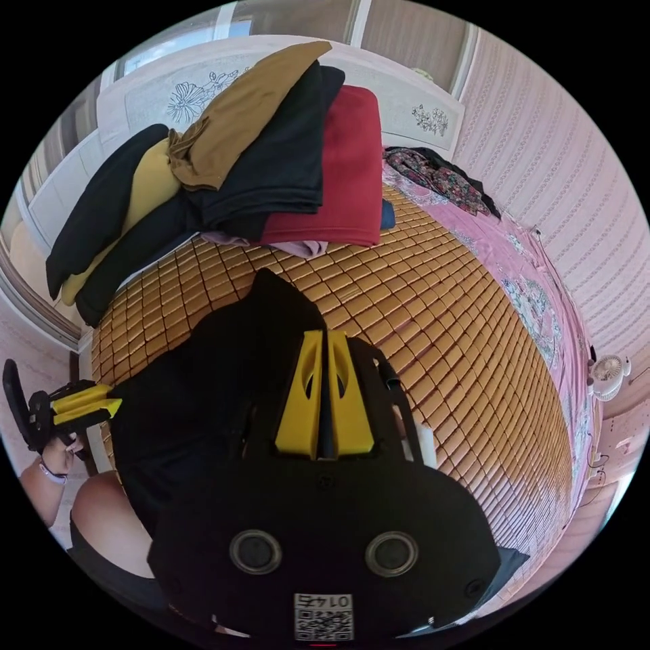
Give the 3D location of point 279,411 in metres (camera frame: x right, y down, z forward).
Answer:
(-0.019, 0.031, 0.069)

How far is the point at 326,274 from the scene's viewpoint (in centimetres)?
25.9

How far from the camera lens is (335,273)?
0.864ft

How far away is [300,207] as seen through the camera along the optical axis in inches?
6.60

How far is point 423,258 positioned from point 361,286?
6.64 inches

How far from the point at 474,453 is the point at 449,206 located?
2.246 ft

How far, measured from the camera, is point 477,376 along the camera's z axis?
0.786 feet

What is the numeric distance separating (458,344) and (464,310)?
8.1cm

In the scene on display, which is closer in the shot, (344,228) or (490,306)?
(344,228)

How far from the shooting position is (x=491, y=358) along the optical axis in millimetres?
258

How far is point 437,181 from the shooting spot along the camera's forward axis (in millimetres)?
497

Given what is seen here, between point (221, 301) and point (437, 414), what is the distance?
1.000 ft

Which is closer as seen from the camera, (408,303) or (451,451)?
(451,451)

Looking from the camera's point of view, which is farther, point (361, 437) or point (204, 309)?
point (204, 309)

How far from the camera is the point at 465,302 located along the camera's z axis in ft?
0.97

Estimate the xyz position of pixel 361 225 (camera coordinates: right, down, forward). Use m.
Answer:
(0.045, -0.142, 0.227)

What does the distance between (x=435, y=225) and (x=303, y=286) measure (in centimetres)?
40.4

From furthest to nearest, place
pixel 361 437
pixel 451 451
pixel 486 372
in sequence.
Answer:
1. pixel 486 372
2. pixel 451 451
3. pixel 361 437

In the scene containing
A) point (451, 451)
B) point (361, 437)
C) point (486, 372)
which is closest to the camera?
point (361, 437)

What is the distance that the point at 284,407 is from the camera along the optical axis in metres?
0.07

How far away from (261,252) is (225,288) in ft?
0.25

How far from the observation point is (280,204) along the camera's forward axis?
0.16 m

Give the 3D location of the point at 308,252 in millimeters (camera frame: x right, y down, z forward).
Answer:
(-27, -113, 255)
